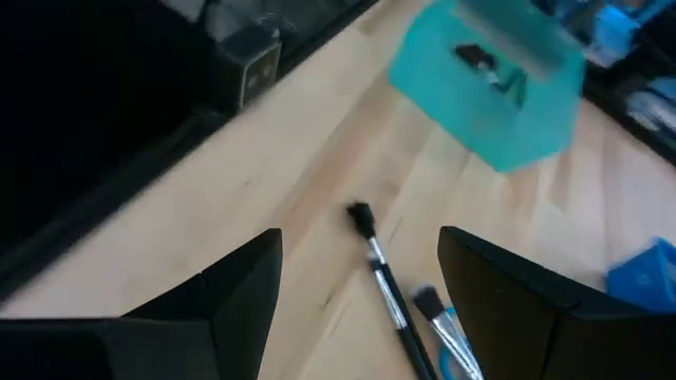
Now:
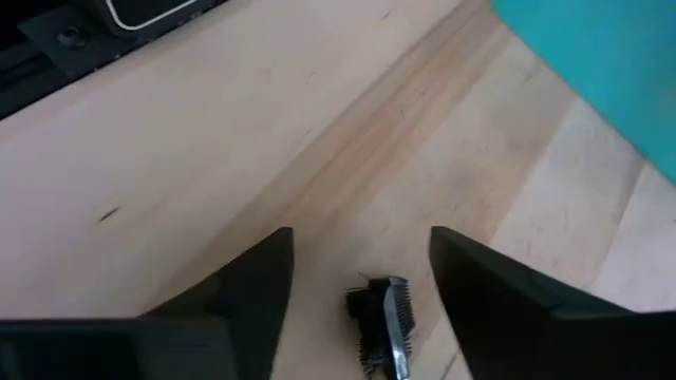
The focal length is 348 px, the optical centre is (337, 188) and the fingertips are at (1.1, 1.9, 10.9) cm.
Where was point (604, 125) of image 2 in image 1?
[450, 136]
